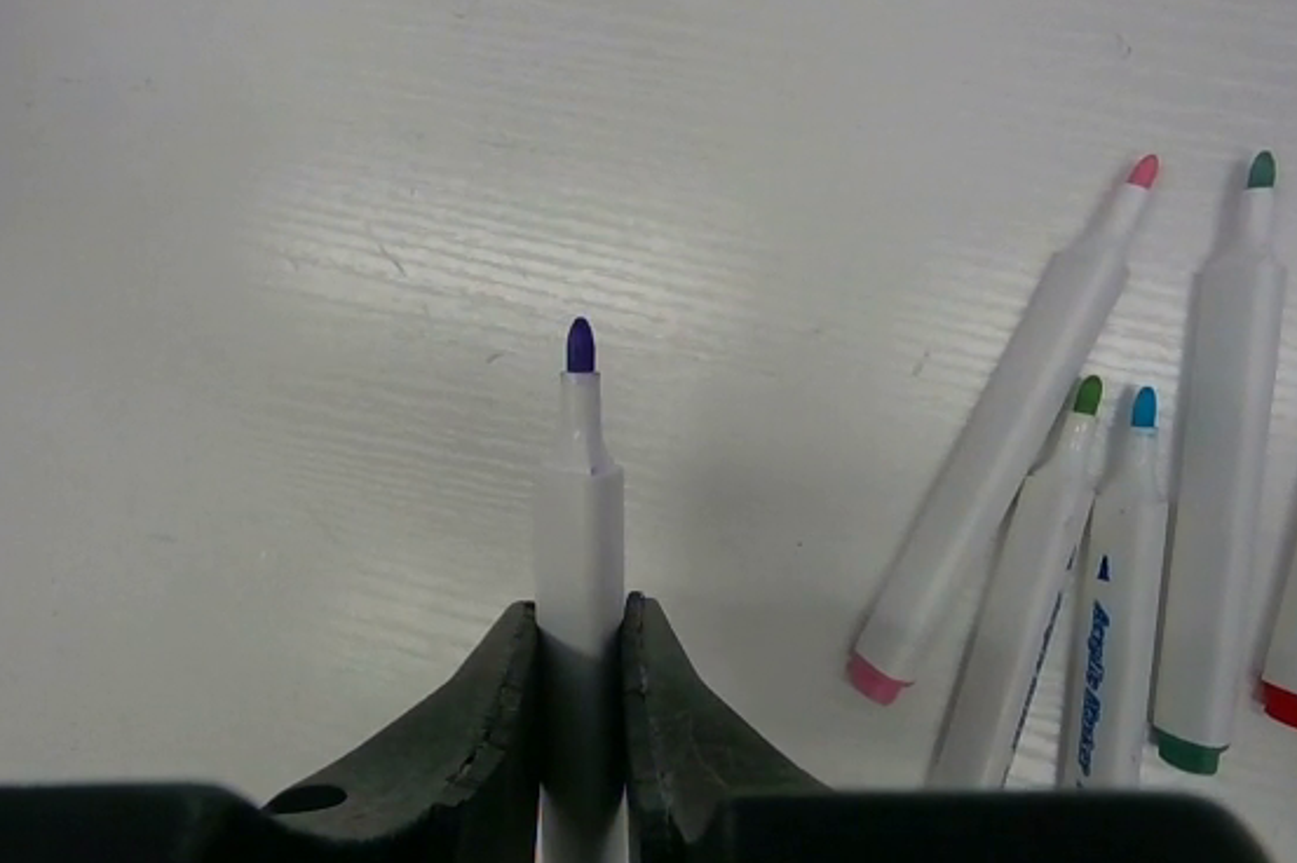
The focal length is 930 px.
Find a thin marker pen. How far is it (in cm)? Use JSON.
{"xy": [960, 514], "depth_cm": 17.9}
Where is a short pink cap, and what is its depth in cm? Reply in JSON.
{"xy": [866, 678], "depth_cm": 18.6}
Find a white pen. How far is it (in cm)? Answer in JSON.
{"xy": [580, 484], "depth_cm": 12.5}
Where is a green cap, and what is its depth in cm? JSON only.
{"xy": [1190, 756], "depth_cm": 17.4}
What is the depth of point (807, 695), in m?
0.19
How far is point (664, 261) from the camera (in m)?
0.19
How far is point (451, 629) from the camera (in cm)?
20.7
